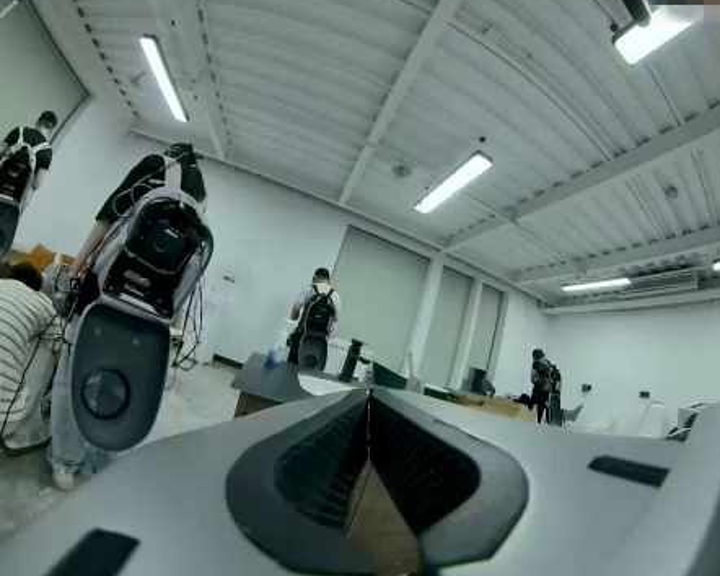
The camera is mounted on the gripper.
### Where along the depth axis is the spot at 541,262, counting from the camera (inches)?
roughly 138.0 inches

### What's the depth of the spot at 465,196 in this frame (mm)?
roughly 2798 millimetres

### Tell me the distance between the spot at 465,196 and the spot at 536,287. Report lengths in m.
roughly 2.669 metres

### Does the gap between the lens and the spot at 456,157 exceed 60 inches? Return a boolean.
true

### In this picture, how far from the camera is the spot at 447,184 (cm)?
roughly 222.4 centimetres

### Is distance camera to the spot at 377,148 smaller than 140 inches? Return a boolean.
true

